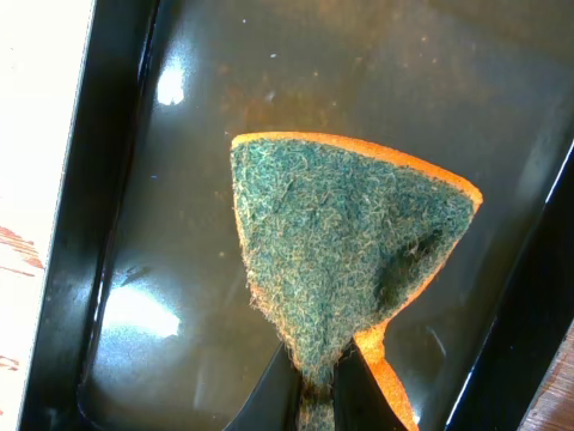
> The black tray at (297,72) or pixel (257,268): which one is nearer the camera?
pixel (257,268)
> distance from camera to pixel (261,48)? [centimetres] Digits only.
15
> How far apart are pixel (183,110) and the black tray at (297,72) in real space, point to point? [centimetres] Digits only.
5
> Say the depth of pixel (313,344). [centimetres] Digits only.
8
